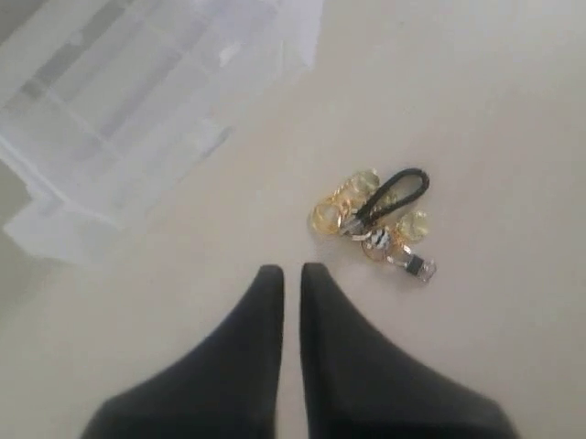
If you measured straight from pixel <73, 17> to pixel <373, 305> with a ruler, what would you get? Roughly is fine. -> ~427 millimetres
Tell me how much more distant pixel <124, 85> is than pixel <21, 309>. Roughly is fine. -> ~61 millimetres
How far away does pixel <73, 17> sit from the point where this was shot? Roughly is fine. -> ~486 millimetres
What is the depth value of pixel <158, 18>? Roughly is fine. -> ~476 millimetres
